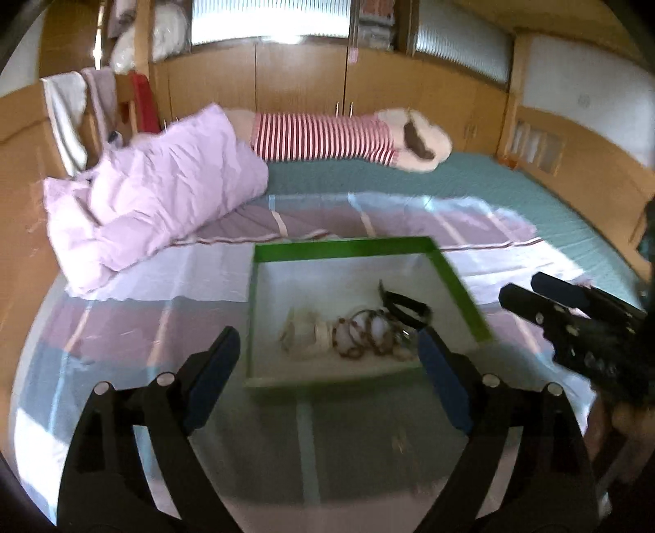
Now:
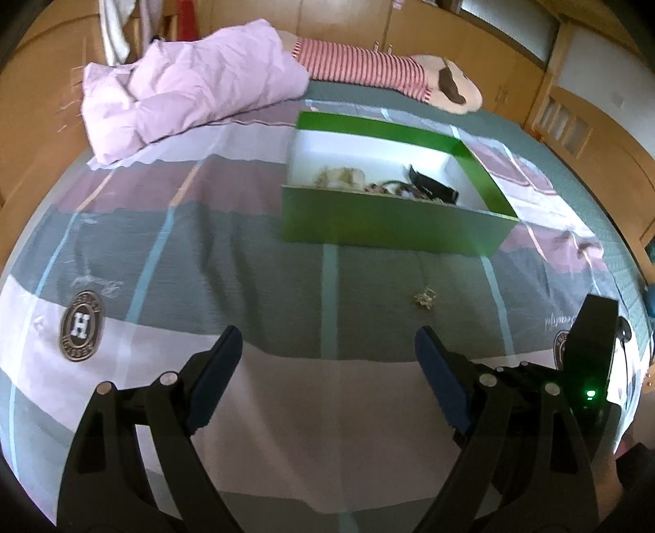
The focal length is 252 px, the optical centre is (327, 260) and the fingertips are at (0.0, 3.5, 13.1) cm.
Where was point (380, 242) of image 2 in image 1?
[350, 395]
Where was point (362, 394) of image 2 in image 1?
[344, 528]
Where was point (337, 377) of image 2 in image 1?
[321, 523]
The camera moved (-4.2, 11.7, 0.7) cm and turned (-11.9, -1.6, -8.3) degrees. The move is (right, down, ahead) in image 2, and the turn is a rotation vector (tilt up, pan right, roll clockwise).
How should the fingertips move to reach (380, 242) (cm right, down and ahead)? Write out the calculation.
Same point in image 1: (350, 395)
Lens distortion: too large to triangulate
Depth ~ 26.6 cm
Right of the camera = (x - centre x) * depth / focal length = (380 - 327) * 26.6 / 252 = 5.6 cm
Down from the camera = (y - centre y) * depth / focal length = (242 - 260) * 26.6 / 252 = -1.9 cm
From the fingertips = (right, down, depth) - fingertips = (5.6, -1.9, 26.6) - (0.0, 3.5, 13.1) = (5.6, -5.4, 13.5) cm
Between the fingers? no
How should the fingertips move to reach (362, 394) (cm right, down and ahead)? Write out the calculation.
Same point in image 1: (344, 528)
Lens distortion: too large to triangulate
Depth ~ 17.9 cm
Right of the camera ~ 2.7 cm
Down from the camera ~ 10.7 cm
From the fingertips = (right, down, depth) - fingertips = (2.7, 10.7, 17.9) - (0.0, 3.5, 13.1) = (2.7, 7.2, 4.8) cm
Between the fingers? no
